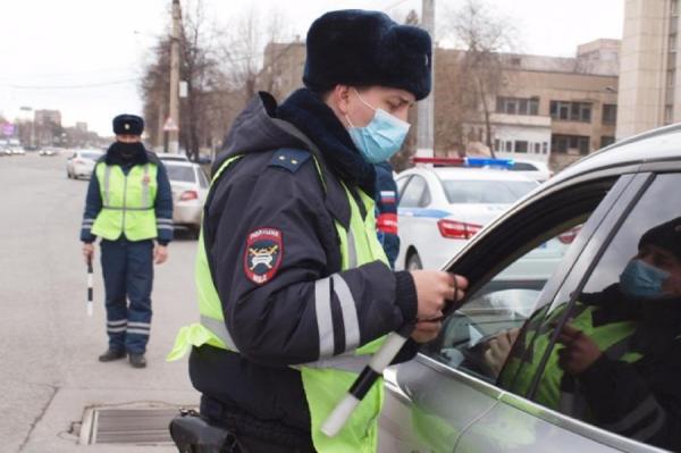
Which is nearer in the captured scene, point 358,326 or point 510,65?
point 358,326

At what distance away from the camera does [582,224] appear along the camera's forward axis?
217 cm

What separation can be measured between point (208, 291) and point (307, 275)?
0.37 meters

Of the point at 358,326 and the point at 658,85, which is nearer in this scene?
the point at 358,326

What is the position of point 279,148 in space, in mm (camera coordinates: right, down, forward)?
(-144, -186, 2008)

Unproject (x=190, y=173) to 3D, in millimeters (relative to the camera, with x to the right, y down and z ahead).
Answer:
(-3008, -1067, 16891)

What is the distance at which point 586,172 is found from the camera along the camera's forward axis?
80.4 inches

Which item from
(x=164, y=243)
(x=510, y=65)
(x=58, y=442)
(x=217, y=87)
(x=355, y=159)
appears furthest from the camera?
(x=510, y=65)

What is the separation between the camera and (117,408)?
17.8 feet

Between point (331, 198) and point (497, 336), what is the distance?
31.5 inches

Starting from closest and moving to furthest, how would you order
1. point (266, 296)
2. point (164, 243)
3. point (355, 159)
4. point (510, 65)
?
point (266, 296) → point (355, 159) → point (164, 243) → point (510, 65)

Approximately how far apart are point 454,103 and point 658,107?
84.3 feet

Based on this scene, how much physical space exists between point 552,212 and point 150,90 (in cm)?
5132

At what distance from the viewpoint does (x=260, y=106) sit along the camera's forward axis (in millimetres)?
2158

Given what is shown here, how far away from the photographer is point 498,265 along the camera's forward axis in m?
2.60

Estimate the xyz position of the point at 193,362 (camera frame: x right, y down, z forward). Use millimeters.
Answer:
(-385, 357, 2213)

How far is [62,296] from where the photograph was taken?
9438 millimetres

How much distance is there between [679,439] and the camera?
153cm

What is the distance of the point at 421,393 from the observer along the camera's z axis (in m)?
2.38

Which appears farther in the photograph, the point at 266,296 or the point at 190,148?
the point at 190,148

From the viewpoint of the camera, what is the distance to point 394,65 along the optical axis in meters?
2.10

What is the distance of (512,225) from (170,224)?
15.0 feet

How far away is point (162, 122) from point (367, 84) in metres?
50.7
